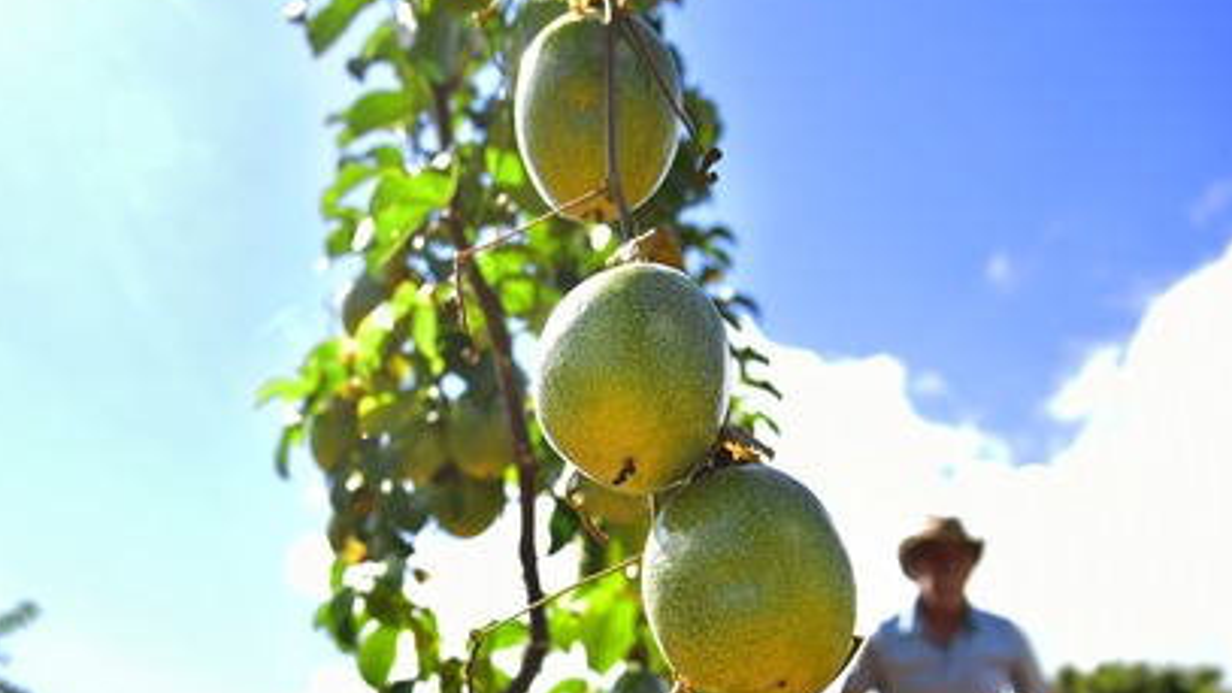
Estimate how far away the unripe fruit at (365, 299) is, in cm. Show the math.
Edges: (381, 280), (341, 325)
Real span: about 10.8 cm
Apparent span = sqrt((381 - 341)^2 + (325 - 280)^2) = 60 px
Focal length: about 1340 px
Depth = focal length * real span / apparent span = 1340 * 10.8 / 60 = 241.2 cm
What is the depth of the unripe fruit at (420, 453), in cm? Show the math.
Edges: (427, 421), (427, 485)
Real span: about 10.7 cm
Apparent span = 485 - 421 = 64 px
Depth = focal length * real span / apparent span = 1340 * 10.7 / 64 = 224.0 cm
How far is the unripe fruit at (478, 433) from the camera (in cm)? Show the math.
Edges: (471, 397), (471, 478)
Real span: about 13.3 cm
Apparent span = 478 - 397 = 81 px
Depth = focal length * real span / apparent span = 1340 * 13.3 / 81 = 220.0 cm
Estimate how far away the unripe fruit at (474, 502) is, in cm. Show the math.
Edges: (433, 505), (505, 505)
Real span: about 12.3 cm
Apparent span = 505 - 433 = 72 px
Depth = focal length * real span / apparent span = 1340 * 12.3 / 72 = 228.9 cm
